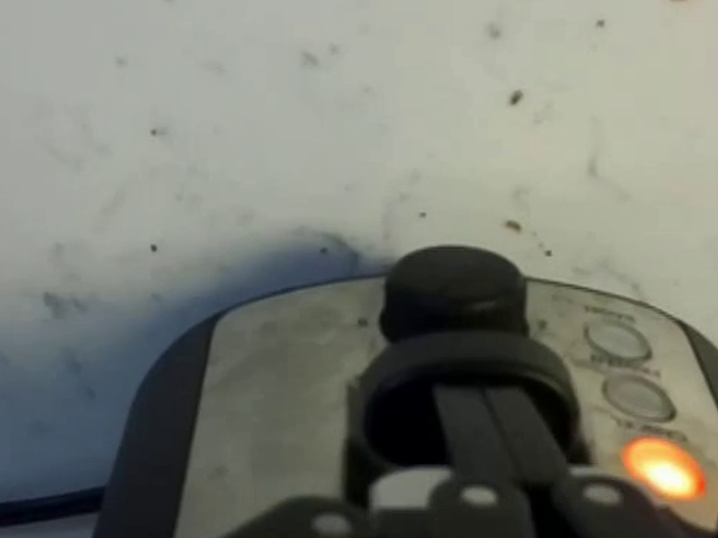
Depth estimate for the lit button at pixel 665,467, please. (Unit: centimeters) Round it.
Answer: 19cm
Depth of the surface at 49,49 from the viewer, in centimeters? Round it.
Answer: 24cm
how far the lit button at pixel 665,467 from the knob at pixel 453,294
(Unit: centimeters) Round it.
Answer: 5cm
